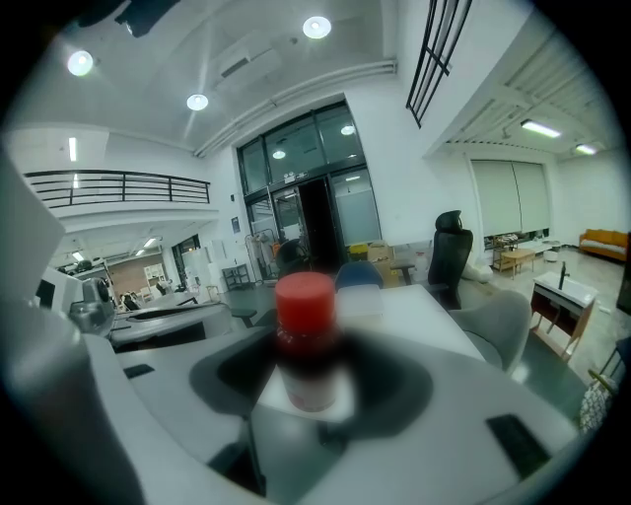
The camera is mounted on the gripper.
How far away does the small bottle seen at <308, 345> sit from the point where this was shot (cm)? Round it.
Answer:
10
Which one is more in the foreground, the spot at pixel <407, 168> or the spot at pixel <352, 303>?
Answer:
spot at pixel <352, 303>
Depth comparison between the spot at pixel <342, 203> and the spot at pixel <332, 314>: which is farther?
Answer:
spot at pixel <342, 203>
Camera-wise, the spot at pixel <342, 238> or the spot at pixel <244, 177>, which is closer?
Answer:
spot at pixel <342, 238>
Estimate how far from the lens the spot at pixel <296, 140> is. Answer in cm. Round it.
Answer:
340
